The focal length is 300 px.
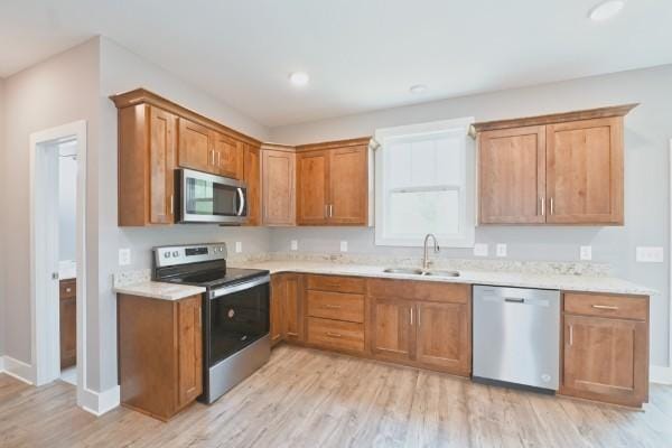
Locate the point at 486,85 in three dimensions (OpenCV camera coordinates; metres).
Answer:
(1.51, -1.39, 3.00)

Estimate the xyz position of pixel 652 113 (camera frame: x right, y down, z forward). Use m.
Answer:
(2.83, -0.99, 2.67)

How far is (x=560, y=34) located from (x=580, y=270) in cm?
205

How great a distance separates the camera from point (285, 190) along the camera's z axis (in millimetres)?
3701

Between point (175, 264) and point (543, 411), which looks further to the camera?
point (175, 264)

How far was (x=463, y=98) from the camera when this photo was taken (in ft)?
10.7

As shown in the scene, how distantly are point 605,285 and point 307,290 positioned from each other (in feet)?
8.64

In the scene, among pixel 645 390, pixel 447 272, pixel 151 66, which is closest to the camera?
pixel 645 390

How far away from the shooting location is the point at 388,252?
3605 mm

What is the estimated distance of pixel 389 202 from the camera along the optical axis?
367 cm

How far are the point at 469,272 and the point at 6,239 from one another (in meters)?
4.51

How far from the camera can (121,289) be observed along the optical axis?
223cm

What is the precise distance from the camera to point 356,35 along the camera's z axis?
7.30ft

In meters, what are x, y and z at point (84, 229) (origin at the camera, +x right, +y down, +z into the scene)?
(-1.90, 0.04, 2.25)

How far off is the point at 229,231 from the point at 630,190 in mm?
4031

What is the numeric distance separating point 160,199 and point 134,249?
505mm

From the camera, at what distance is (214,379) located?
2320 millimetres

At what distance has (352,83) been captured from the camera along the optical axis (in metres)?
3.00

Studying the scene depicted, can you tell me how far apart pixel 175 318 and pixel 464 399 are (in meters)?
2.29

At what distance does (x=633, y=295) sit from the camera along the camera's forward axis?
220cm

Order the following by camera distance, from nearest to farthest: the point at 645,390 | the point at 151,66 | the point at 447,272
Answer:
the point at 645,390 < the point at 151,66 < the point at 447,272

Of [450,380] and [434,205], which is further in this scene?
[434,205]
